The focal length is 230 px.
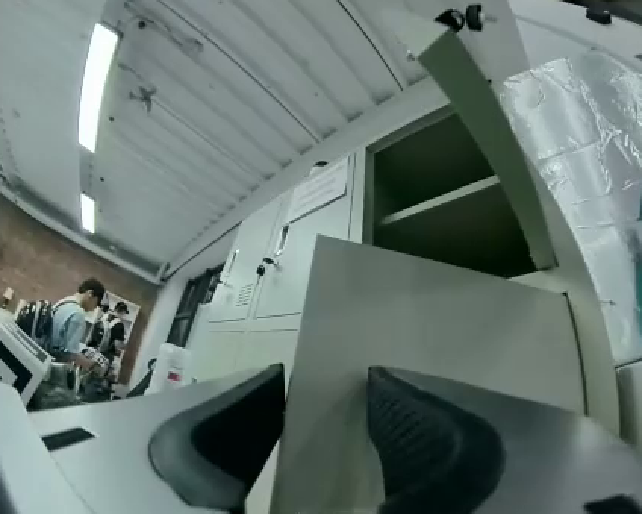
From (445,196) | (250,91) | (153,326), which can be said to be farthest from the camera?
(153,326)

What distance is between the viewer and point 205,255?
3.221 meters

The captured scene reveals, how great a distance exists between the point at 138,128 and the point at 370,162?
2.468m

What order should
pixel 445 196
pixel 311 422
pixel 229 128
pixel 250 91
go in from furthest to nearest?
pixel 229 128, pixel 250 91, pixel 445 196, pixel 311 422

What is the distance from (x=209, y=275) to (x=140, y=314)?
7.196 ft

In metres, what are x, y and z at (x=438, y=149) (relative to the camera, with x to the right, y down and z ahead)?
(0.297, -0.270, 0.509)

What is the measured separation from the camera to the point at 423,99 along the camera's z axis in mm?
1173

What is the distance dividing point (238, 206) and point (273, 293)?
7.449 ft

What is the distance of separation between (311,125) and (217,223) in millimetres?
1892

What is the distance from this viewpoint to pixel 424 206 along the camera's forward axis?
41.9 centimetres

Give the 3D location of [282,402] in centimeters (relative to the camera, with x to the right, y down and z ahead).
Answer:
(-1.9, 7.2, 10.2)

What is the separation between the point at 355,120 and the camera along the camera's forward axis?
5.120 feet

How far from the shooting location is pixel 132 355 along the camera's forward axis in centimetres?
366.1

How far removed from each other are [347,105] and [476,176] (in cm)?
131.2

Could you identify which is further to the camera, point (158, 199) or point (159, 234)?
point (159, 234)

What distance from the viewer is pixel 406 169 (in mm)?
576

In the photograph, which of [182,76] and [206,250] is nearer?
[182,76]

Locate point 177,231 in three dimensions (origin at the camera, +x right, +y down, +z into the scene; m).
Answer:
(-2.263, -0.399, 3.267)

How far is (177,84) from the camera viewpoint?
1.371 m

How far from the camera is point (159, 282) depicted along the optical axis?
4533mm

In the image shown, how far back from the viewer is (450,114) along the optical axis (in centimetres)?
43.7

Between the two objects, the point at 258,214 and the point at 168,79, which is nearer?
the point at 258,214

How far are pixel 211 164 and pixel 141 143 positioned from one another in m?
0.824
